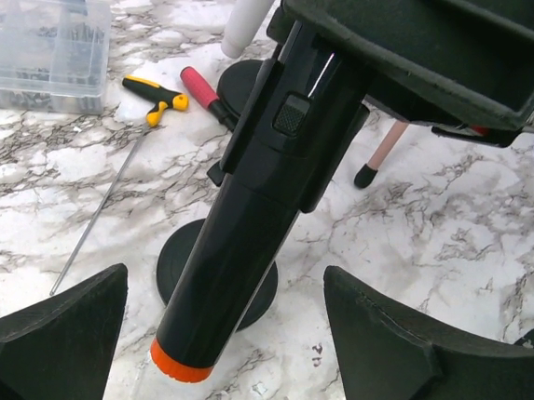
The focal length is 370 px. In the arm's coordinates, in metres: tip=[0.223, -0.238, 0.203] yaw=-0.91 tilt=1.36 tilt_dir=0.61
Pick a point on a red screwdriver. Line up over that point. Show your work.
Red screwdriver: pixel (194, 81)
Going straight down, the gripper lands at: (220, 282)
Offset right in the image ≈ -0.012 m
Offset up in the image ≈ 0.294 m
Image right, in the arm's axes = (cos(yaw), sin(yaw)) = (cos(-0.91), sin(-0.91)) = (0.614, -0.790)
Image up, in the arm's axes = (-sin(yaw), cos(yaw)) = (0.790, 0.614)
Move = offset right * image right + offset up * image up = -0.012 * (0.614, -0.790) + 0.294 * (0.790, 0.614) = (0.225, 0.190) m
New position = tip + move = (0.223, -0.238) + (0.225, 0.190) = (0.448, -0.048) m
Distance to move = sqrt(0.225^2 + 0.190^2) = 0.294 m
Lined up before the move (within 0.02 m)? 0.294 >= 0.02, so no
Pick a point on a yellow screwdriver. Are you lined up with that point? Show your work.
Yellow screwdriver: pixel (165, 98)
Going straight down, the gripper lands at: (220, 282)
Offset right in the image ≈ -0.041 m
Offset up in the image ≈ 0.266 m
Image right, in the arm's axes = (cos(yaw), sin(yaw)) = (cos(-0.91), sin(-0.91)) = (0.614, -0.790)
Image up, in the arm's axes = (-sin(yaw), cos(yaw)) = (0.790, 0.614)
Move = offset right * image right + offset up * image up = -0.041 * (0.614, -0.790) + 0.266 * (0.790, 0.614) = (0.185, 0.196) m
New position = tip + move = (0.223, -0.238) + (0.185, 0.196) = (0.408, -0.042) m
Distance to move = sqrt(0.185^2 + 0.196^2) = 0.270 m
Lined up (within 0.02 m)? 0.270 >= 0.02, so no
